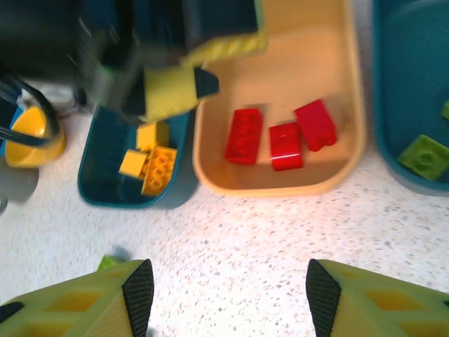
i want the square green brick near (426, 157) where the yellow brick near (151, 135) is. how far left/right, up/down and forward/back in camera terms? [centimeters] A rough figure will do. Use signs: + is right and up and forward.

(-28, +4, +13)

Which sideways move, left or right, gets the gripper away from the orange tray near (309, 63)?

left

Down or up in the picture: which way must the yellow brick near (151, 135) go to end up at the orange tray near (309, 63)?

up

